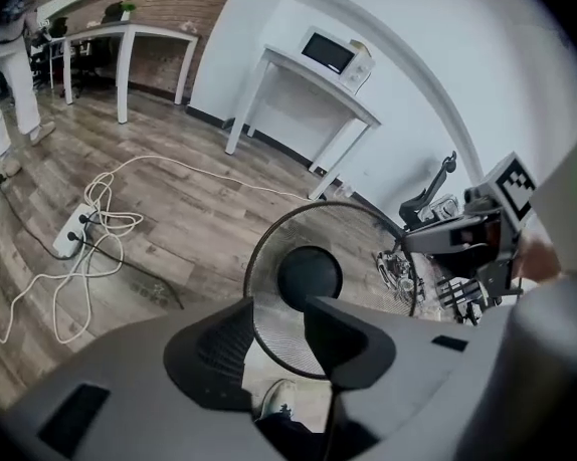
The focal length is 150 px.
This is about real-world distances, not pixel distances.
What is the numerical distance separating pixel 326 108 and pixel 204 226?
138.8cm

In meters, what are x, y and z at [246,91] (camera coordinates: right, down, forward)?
(-0.242, -0.847, 0.701)

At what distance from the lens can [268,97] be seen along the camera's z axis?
1.087m

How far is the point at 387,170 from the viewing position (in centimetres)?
146.2

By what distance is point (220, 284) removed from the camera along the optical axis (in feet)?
1.752

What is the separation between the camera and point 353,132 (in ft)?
4.060

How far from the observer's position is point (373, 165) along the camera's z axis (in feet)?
4.763

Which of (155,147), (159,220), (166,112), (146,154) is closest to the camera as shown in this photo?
(159,220)

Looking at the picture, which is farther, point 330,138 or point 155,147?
point 330,138

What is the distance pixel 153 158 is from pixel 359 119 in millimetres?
1371

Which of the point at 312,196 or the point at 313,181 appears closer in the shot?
the point at 312,196

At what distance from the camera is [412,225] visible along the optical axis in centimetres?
134.5

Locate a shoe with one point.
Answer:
[275, 398]

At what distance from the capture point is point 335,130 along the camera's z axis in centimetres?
125.5

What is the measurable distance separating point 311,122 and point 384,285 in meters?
1.574

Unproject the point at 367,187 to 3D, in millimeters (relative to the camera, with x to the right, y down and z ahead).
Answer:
(939, -505, 1662)

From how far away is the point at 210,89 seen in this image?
2.963ft

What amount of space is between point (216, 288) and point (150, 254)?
0.937 feet
